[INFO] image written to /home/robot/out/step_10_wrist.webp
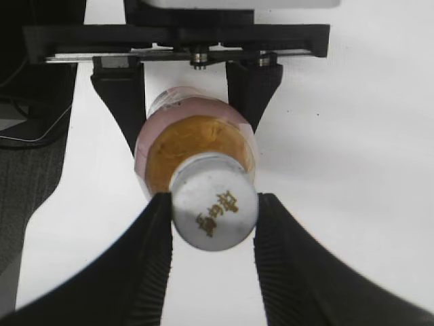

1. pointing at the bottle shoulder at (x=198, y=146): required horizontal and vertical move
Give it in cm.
left by 0.7 centimetres; up by 1.9 centimetres
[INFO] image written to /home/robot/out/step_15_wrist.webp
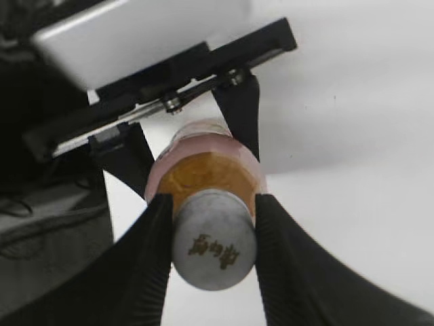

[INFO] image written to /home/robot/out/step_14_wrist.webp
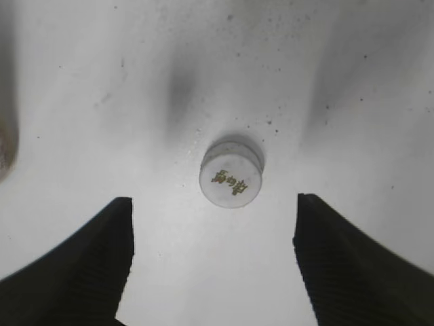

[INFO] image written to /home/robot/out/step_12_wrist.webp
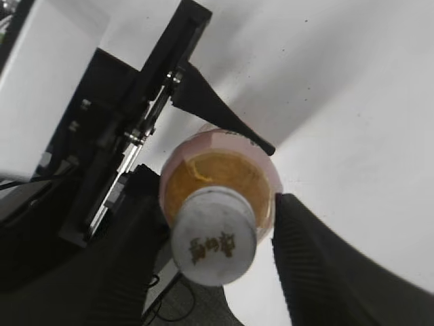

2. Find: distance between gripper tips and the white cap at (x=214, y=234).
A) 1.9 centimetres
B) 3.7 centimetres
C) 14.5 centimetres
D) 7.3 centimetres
A
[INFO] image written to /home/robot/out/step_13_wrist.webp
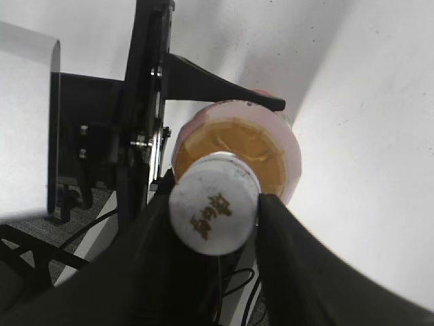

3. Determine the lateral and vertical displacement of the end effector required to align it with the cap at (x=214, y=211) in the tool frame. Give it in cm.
left by 0.0 centimetres; up by 1.3 centimetres
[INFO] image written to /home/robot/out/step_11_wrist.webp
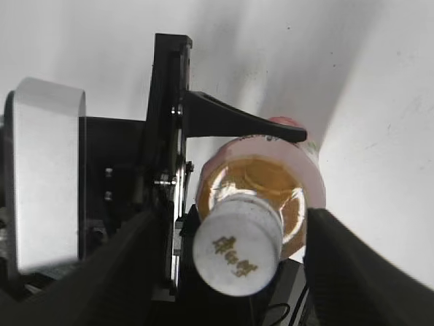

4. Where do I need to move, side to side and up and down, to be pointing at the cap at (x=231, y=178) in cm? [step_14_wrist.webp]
right by 0.8 centimetres; up by 0.1 centimetres
